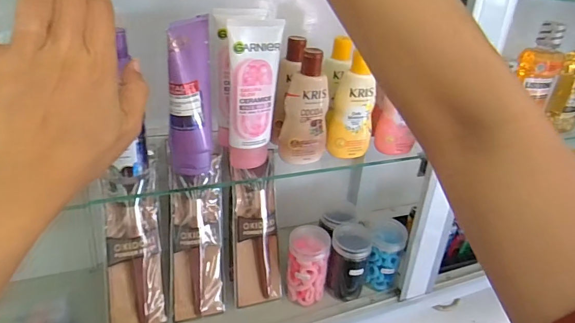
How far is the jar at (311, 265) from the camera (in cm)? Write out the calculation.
Edge pixels: (311, 224), (303, 306)
True span parallel to the image plane ≈ 11.0 cm
Apparent span = √((311 - 303)² + (306 - 224)²) = 82 px
Focal length ≈ 380 px
Distance = focal length × true span / apparent span = 380 × 11.0 / 82 = 51.0 cm
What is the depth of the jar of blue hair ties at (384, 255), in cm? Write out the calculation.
Edge pixels: (390, 218), (383, 291)
True span parallel to the image plane ≈ 10.5 cm
Apparent span = √((390 - 383)² + (291 - 218)²) = 73 px
Distance = focal length × true span / apparent span = 380 × 10.5 / 73 = 54.7 cm
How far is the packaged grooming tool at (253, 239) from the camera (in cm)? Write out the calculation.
Edge pixels: (250, 169), (259, 304)
True span parallel to the image plane ≈ 18.1 cm
Apparent span = √((259 - 250)² + (304 - 169)²) = 135 px
Distance = focal length × true span / apparent span = 380 × 18.1 / 135 = 50.9 cm
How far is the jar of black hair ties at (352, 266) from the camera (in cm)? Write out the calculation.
Edge pixels: (354, 222), (344, 301)
True span parallel to the image plane ≈ 10.9 cm
Apparent span = √((354 - 344)² + (301 - 222)²) = 80 px
Distance = focal length × true span / apparent span = 380 × 10.9 / 80 = 51.8 cm
